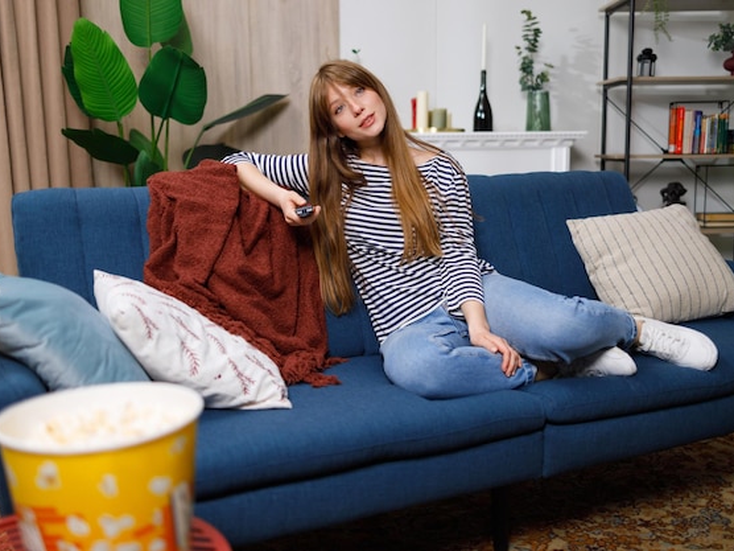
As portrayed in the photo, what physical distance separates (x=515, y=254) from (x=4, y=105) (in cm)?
208

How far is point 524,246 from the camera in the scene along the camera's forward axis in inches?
82.2

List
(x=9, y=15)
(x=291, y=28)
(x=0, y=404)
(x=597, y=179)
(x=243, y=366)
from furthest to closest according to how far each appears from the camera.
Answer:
1. (x=291, y=28)
2. (x=9, y=15)
3. (x=597, y=179)
4. (x=243, y=366)
5. (x=0, y=404)

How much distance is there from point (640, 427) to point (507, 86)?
261cm

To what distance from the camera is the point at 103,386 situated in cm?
69

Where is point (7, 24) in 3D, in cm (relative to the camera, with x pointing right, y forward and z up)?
(-139, 283, 97)

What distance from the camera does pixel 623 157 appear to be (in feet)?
12.1

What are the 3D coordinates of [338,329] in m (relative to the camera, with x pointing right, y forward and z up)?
(-0.07, 1.81, -0.13)

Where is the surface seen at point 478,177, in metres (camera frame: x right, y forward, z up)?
(0.32, 2.13, 0.28)

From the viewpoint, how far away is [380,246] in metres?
1.78

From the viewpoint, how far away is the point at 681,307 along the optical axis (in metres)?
2.00

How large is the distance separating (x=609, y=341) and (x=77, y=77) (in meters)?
2.23

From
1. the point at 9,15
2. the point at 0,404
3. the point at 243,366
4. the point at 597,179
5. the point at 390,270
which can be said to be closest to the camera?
the point at 0,404

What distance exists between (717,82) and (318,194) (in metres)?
2.92

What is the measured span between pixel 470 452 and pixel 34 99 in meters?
2.40

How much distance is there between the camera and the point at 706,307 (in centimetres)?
204

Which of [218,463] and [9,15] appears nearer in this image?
[218,463]

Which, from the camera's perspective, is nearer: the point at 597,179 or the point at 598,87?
the point at 597,179

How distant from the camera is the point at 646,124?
4002 millimetres

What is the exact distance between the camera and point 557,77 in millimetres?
3884

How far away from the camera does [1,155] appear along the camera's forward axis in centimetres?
282

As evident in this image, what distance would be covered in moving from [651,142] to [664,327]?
257 centimetres

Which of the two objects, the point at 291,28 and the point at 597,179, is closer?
the point at 597,179
